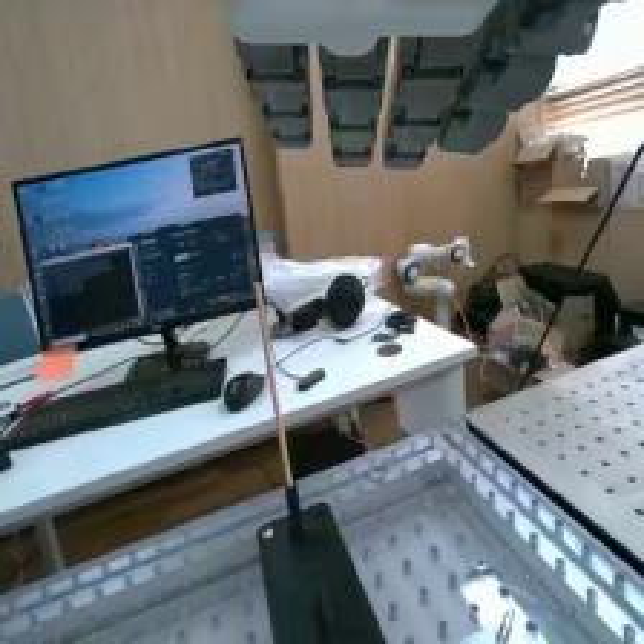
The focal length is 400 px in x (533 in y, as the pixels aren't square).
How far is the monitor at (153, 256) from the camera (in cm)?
95.5
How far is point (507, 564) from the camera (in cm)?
29.8
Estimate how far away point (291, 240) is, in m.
2.677
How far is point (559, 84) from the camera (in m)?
2.906
